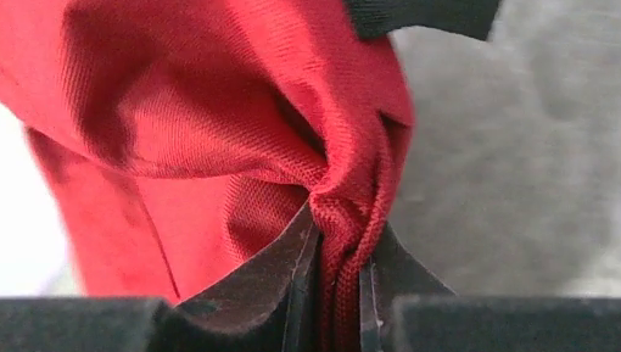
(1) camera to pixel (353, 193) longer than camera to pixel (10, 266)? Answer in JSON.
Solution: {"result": false}
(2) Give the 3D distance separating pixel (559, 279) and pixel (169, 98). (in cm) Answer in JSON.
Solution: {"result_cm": 22.7}
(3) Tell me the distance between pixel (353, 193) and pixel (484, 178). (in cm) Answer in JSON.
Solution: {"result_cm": 21.8}
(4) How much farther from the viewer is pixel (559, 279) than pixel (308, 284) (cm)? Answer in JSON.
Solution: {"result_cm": 18.0}
